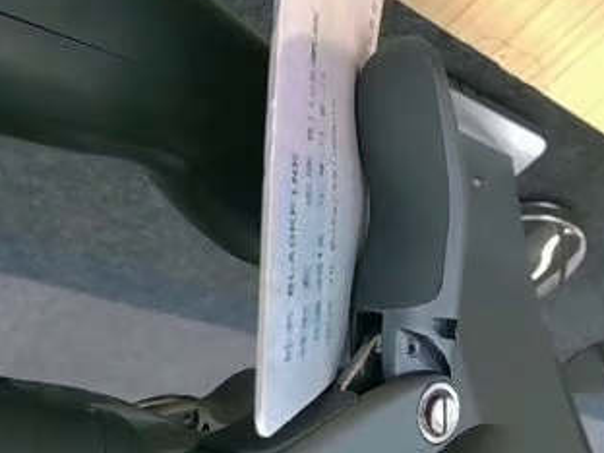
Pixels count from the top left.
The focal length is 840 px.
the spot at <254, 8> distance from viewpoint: 109 centimetres
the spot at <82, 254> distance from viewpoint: 144 centimetres
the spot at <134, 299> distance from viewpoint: 156 centimetres
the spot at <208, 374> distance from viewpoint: 182 centimetres
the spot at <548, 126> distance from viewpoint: 136 centimetres
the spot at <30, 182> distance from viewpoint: 129 centimetres
